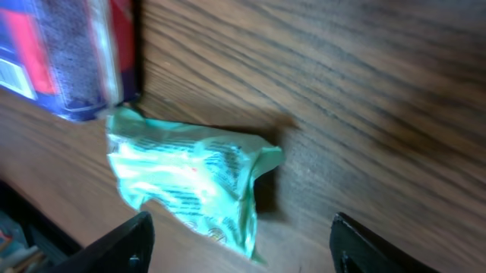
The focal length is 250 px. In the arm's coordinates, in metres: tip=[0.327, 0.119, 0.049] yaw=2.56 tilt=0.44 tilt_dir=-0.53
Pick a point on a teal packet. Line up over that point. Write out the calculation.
Teal packet: at (190, 166)
Where the gripper would land: (275, 171)
Offset right in the image ≈ -0.040 m
Offset up in the image ≈ 0.002 m
Image right, in the arm's axes = (cos(yaw), sin(yaw)) = (cos(2.56), sin(2.56)) = (-0.836, 0.549)
Image up, in the arm's axes = (-sin(yaw), cos(yaw)) = (-0.549, -0.836)
Move = offset right × image right + offset up × image up = -0.040 × (-0.836, 0.549) + 0.002 × (-0.549, -0.836) = (0.032, -0.024) m
New position = tip + move = (0.327, 0.119) + (0.032, -0.024) = (0.359, 0.095) m
Length of the move = √(0.032² + (-0.024)²) = 0.040 m
Lined up before the move (within 0.02 m)? 0.040 ≥ 0.02, so no
